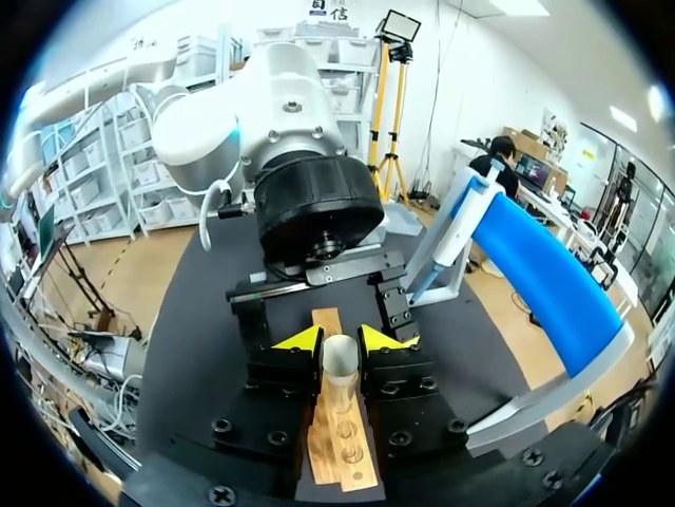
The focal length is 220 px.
the pipette at [448, 233] distance to camera	9.7 inches
camera depth of the point at [494, 107]	78.9 inches
distance from camera to the point at [403, 168]	95.4 inches
camera range to the point at [333, 207]	3.6 inches
distance the point at [302, 121] to the pipette at [448, 233]	7.9 inches
viewer distance to the point at [302, 121]	5.9 inches
viewer distance to the point at [259, 72]	6.4 inches
depth of the point at [437, 188]	104.8 inches
